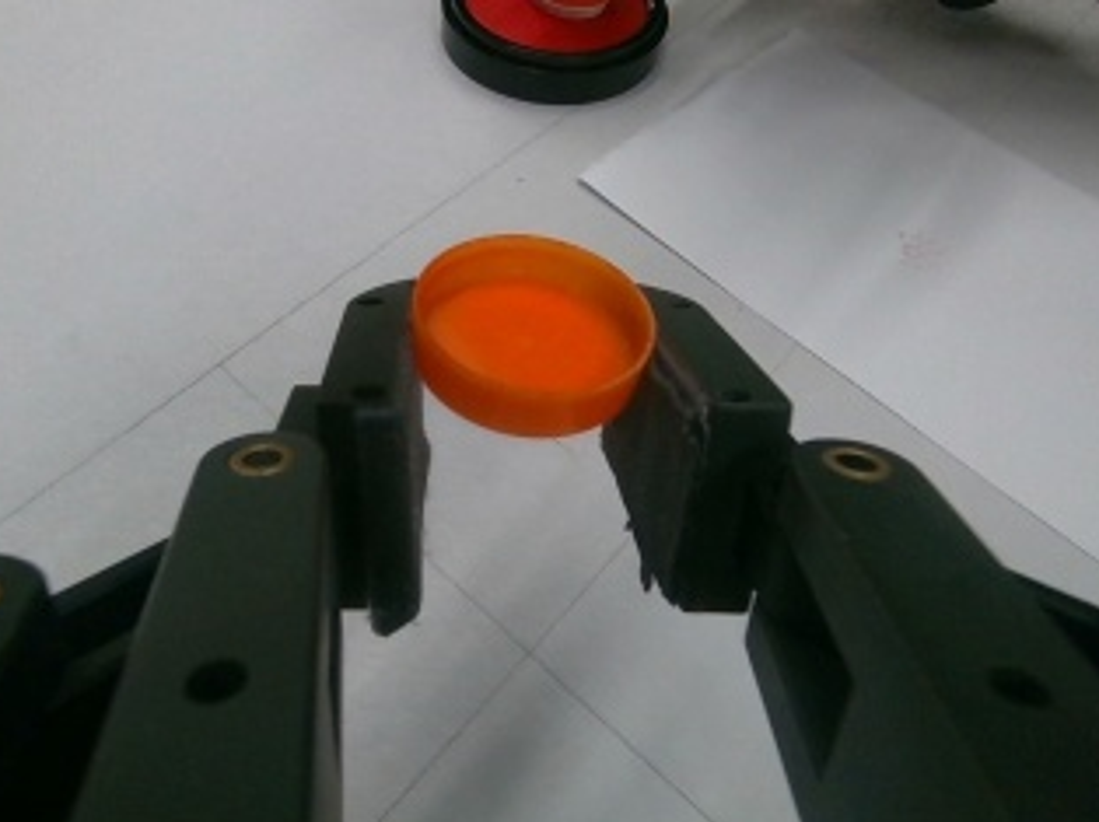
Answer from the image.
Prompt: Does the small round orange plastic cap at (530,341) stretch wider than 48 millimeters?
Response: no

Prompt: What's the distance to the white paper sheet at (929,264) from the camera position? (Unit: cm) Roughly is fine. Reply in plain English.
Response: In this image, the depth of the white paper sheet at (929,264) is roughly 20 centimeters.

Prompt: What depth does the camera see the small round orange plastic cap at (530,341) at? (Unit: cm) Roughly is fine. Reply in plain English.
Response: The small round orange plastic cap at (530,341) lies at roughly 10 centimeters from the camera.

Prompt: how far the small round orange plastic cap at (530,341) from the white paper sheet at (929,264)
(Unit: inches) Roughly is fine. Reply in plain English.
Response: The segment joining the small round orange plastic cap at (530,341) and the white paper sheet at (929,264) has a length of 6 inches.

